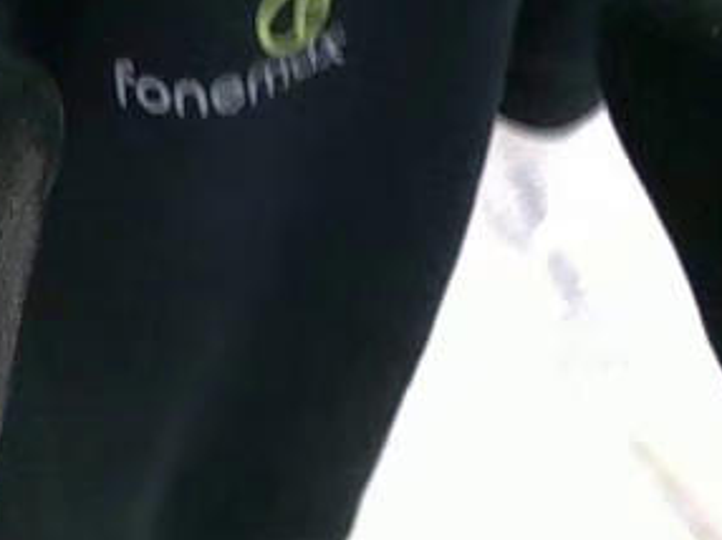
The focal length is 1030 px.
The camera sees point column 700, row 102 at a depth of 9 centimeters.
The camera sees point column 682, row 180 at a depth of 9 centimeters.
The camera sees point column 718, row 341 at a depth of 9 centimeters.
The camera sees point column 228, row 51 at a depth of 21 centimeters.
